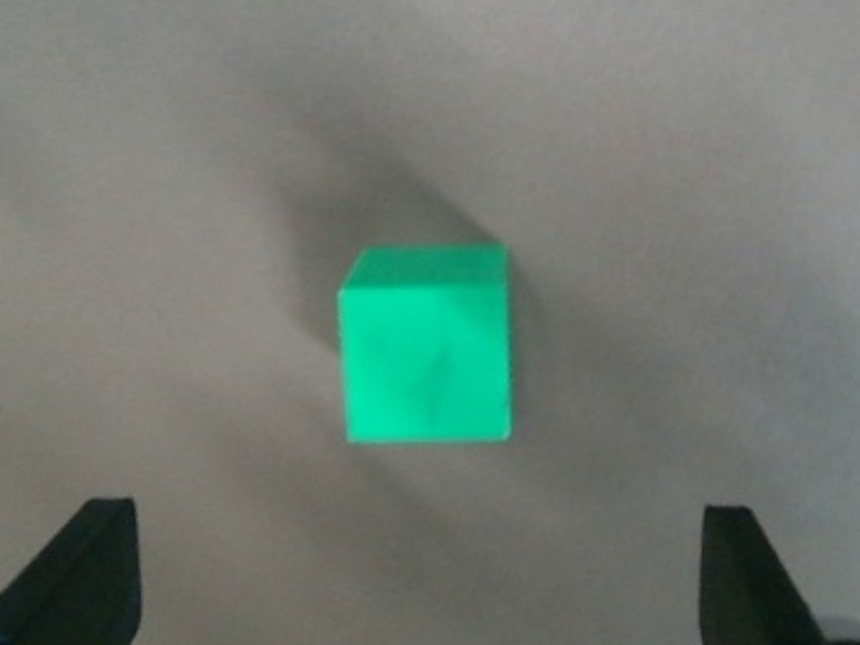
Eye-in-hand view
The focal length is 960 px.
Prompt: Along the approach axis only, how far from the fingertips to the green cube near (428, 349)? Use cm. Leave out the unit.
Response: 2.1

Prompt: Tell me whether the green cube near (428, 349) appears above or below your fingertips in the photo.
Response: above

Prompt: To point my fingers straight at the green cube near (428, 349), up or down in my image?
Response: up

